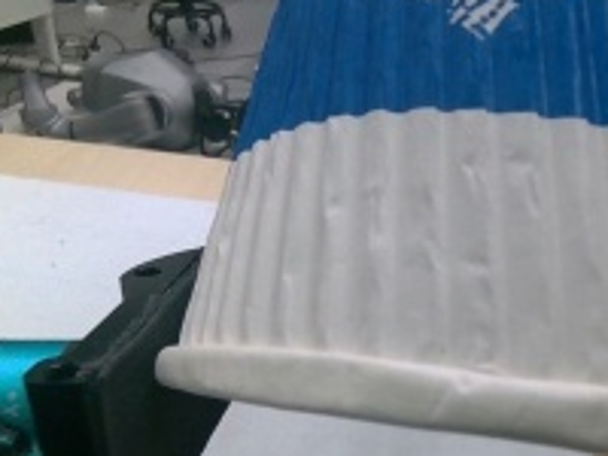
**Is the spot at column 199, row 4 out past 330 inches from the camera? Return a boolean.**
False

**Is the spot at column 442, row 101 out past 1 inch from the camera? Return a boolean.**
True

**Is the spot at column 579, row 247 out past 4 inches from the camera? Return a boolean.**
False

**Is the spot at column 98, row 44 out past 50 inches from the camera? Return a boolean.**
True

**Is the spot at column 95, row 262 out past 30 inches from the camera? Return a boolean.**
False

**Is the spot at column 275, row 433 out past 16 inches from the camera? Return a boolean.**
False

